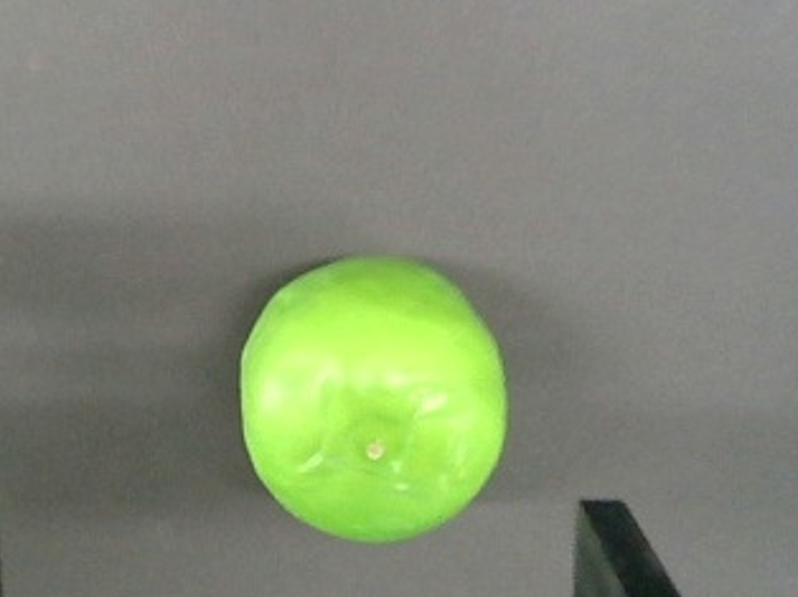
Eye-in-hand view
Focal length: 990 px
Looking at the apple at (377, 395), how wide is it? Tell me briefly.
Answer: About 7.3 centimeters.
